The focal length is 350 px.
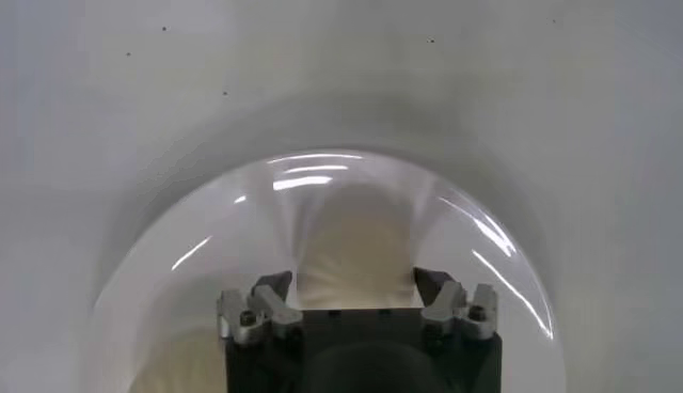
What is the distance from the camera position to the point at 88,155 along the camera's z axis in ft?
0.79

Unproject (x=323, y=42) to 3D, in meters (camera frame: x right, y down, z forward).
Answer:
(-0.014, -0.115, 0.252)

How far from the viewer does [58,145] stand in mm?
240

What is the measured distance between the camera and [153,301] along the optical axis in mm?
230

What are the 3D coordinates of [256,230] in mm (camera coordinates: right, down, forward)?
(-59, 18, 238)

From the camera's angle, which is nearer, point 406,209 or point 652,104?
point 406,209

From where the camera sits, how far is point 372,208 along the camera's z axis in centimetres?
24.0

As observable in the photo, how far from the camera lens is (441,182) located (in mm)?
236

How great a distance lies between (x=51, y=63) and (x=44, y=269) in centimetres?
14.2

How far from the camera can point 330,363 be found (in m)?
0.13

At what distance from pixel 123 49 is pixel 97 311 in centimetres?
17.6

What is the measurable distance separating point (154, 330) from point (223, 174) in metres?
0.11

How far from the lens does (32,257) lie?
23.9cm

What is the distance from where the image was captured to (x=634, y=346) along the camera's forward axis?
0.27m

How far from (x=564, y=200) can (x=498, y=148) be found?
0.211 feet

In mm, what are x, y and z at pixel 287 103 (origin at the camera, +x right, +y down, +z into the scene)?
(-40, -71, 251)

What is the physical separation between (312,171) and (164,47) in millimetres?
137

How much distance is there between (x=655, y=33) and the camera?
269 millimetres

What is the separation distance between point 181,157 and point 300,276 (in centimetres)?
11.9
